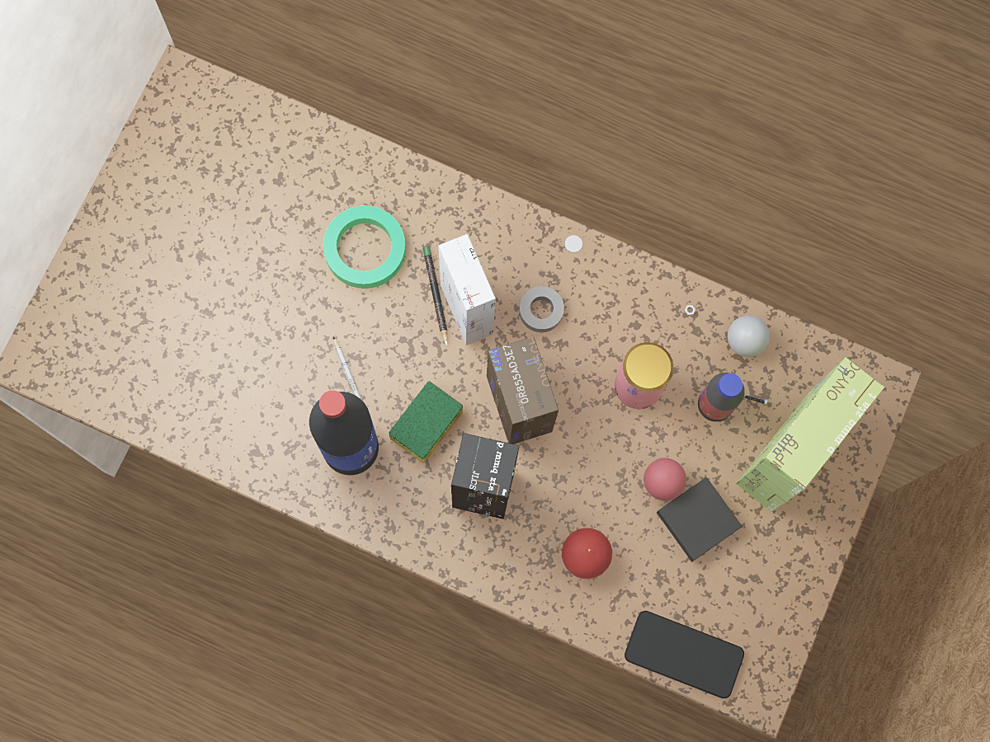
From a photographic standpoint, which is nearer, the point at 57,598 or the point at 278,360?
the point at 278,360

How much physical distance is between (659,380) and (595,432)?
150 millimetres

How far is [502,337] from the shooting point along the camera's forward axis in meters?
2.153

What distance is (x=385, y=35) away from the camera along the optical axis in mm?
3116

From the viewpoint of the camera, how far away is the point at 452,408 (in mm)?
2088

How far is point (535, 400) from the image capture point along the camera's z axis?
1.977 m

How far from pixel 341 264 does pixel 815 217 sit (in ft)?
4.059

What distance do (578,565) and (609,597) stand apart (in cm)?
8.0

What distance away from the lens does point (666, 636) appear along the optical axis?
2.060 m

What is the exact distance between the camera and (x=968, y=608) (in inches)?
81.16

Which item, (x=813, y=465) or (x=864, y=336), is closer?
(x=813, y=465)

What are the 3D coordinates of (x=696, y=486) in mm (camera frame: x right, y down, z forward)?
(269, 154, 2090)

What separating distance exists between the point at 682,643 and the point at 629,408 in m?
0.322

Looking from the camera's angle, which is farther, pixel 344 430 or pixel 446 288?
pixel 446 288

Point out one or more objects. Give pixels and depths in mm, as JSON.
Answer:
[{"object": "box", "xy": [810, 435], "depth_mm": 1912}, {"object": "phone", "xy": [684, 654], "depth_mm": 2055}]

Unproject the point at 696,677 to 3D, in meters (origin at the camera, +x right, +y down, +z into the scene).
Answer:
(0.264, 0.400, 2.049)

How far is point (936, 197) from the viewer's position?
3.062 meters

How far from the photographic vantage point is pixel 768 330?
6.956ft
